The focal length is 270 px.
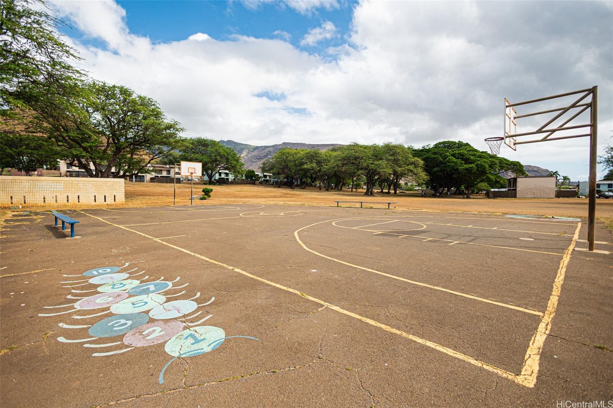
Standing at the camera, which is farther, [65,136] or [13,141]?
[13,141]

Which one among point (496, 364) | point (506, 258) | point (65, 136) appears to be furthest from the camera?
point (65, 136)

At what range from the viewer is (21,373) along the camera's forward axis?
2.82 meters

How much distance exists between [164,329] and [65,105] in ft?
58.9

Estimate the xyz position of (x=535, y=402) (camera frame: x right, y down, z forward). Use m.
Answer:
(2.13, 1.84, 2.52)

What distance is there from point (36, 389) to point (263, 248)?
621 centimetres

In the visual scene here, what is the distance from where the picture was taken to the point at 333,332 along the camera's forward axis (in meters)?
3.70

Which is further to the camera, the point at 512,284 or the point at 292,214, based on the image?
the point at 292,214

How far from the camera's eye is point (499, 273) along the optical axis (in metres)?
6.39

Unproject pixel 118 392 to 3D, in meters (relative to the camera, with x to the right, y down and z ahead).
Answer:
(-1.79, 1.80, 2.58)

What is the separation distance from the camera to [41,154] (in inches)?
1196

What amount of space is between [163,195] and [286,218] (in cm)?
2903

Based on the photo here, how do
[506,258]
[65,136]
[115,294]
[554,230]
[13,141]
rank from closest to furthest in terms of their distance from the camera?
[115,294], [506,258], [554,230], [65,136], [13,141]

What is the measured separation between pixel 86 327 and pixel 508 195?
7799 cm

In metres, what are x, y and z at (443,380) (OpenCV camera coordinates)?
(1.41, 1.82, 2.79)

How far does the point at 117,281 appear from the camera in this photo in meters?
5.57

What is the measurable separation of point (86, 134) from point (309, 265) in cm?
3006

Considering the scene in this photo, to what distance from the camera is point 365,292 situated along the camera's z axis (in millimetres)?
5113

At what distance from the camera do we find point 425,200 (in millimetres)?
45812

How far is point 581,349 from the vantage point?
334 centimetres

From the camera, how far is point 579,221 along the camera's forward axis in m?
17.4

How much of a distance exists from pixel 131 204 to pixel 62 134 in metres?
10.4

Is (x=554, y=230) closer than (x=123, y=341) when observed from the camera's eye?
No
